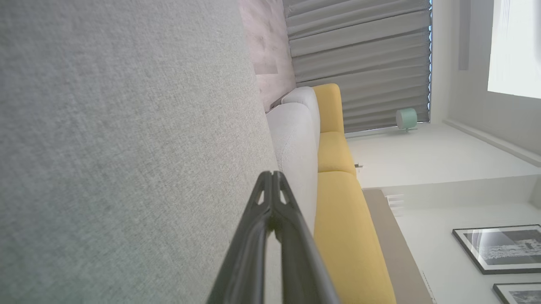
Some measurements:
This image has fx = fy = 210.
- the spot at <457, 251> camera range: 143.2 centimeters
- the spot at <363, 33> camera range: 302.6 centimeters
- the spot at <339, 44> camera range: 314.7 centimeters
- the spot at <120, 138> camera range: 11.2 centimeters
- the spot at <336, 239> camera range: 103.3 centimeters
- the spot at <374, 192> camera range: 187.1 centimeters
